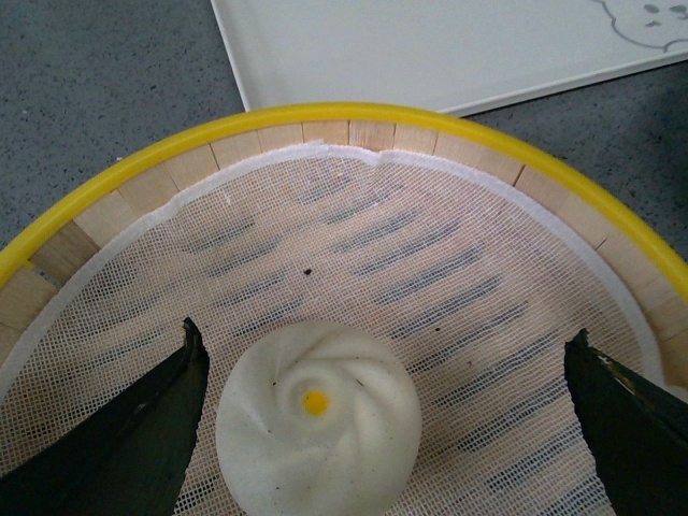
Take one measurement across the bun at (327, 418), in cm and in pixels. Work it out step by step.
Actual span ~ 5.5 cm
Opposite edges: (216, 418), (420, 418)
Apparent span = 420 - 216 = 204 px
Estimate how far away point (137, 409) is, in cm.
7.3
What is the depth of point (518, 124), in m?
0.242
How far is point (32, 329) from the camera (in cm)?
13.5
